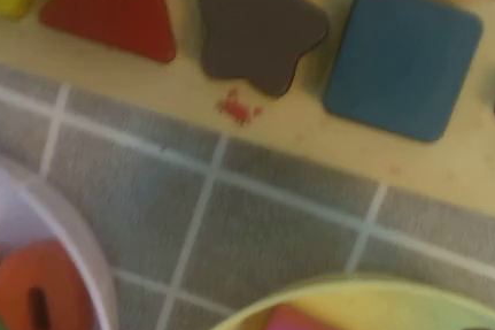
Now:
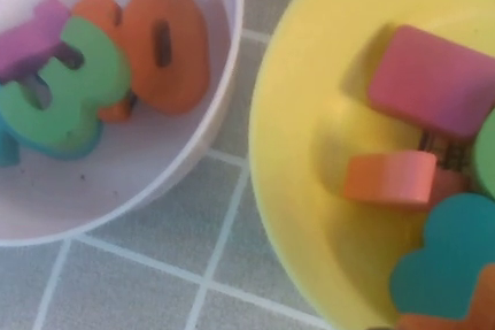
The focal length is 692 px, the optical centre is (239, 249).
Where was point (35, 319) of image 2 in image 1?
out of view
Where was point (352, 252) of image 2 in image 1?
out of view
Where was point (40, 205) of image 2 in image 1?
out of view
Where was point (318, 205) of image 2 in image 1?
out of view
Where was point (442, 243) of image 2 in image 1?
out of view
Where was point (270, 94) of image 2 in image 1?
out of view
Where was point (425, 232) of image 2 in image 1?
out of view
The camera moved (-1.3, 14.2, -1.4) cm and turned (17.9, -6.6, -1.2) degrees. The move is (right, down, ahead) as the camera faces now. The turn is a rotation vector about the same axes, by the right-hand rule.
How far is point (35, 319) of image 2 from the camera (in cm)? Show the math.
In image 1: out of view, so can't triangulate
Depth by eye ≈ 22.7 cm
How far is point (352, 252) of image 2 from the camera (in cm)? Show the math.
In image 1: out of view, so can't triangulate
Depth by eye ≈ 20.1 cm
